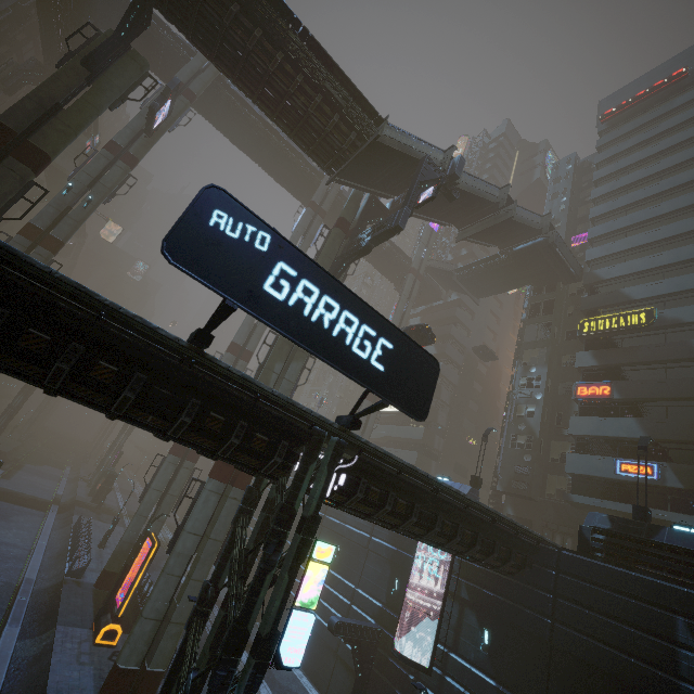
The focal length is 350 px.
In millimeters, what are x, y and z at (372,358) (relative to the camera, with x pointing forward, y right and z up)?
(8992, 660, -295)

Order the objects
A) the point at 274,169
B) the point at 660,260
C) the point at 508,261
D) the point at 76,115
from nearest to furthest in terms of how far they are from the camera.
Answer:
1. the point at 76,115
2. the point at 660,260
3. the point at 508,261
4. the point at 274,169

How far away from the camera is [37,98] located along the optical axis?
621 inches

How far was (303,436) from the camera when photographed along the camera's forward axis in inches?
391

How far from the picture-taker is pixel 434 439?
42250 mm

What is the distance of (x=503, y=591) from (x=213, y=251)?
772 inches

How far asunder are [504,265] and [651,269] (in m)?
12.0

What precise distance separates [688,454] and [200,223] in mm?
29976

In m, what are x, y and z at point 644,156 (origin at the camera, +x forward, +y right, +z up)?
(35.59, 30.53, 19.52)

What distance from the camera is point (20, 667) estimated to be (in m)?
15.5

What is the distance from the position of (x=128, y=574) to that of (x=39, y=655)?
4.64 meters

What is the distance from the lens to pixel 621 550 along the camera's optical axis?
14625 millimetres

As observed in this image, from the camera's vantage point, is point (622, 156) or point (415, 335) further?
point (622, 156)

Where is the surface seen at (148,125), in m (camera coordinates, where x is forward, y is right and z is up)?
(26.77, -15.35, 17.10)

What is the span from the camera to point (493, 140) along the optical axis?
6675 centimetres

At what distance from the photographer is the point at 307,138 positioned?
20469mm

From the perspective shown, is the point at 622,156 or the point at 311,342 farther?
the point at 622,156

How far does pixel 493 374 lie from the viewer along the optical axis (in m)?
51.8

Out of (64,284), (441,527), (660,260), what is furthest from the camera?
(660,260)

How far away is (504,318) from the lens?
5578cm

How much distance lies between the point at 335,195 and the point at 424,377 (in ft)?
114

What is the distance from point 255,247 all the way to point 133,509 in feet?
181

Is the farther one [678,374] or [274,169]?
[274,169]
